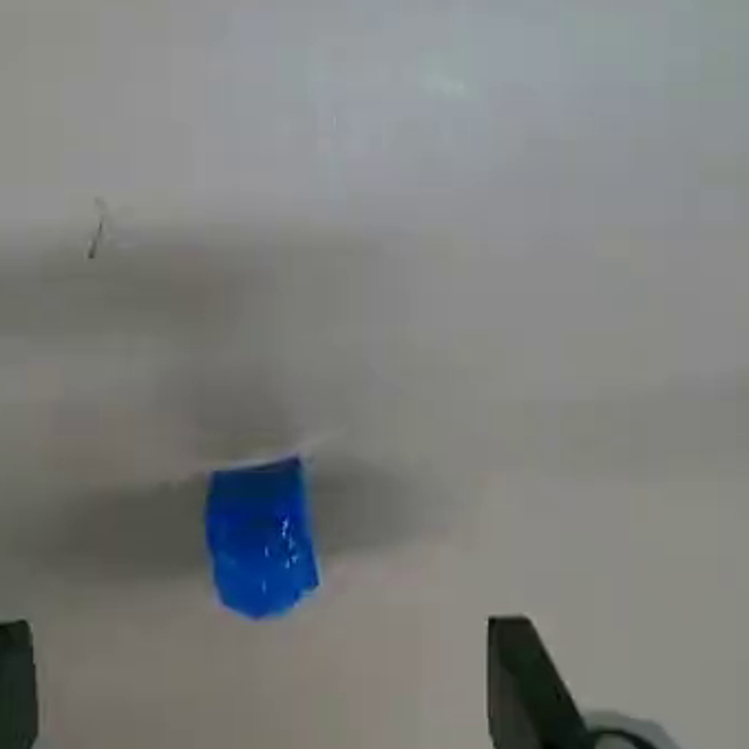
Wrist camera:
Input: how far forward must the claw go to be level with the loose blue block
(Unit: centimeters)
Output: 9.1 cm.
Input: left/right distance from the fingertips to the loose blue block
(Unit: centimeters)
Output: 0.8 cm left.
